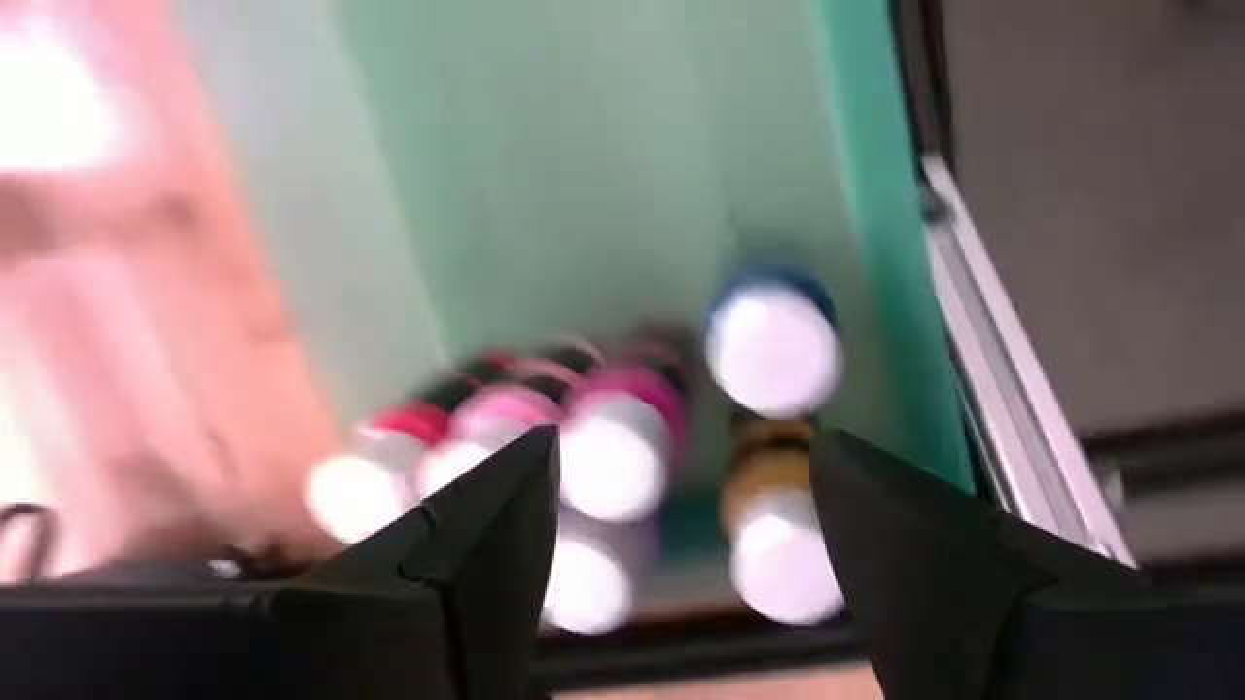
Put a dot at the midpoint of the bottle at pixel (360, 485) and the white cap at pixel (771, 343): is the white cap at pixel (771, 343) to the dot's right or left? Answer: right
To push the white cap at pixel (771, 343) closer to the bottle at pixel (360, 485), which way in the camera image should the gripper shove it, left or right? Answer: left
